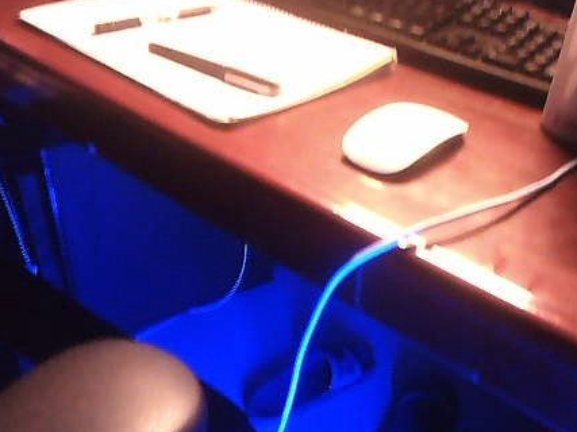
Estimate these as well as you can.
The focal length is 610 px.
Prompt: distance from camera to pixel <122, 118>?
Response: 492 mm

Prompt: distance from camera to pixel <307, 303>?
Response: 1396 mm

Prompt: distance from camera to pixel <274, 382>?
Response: 1194 mm

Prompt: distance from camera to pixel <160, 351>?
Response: 351 mm

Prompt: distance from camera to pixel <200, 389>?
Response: 336 mm

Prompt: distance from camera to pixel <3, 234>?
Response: 1138 mm

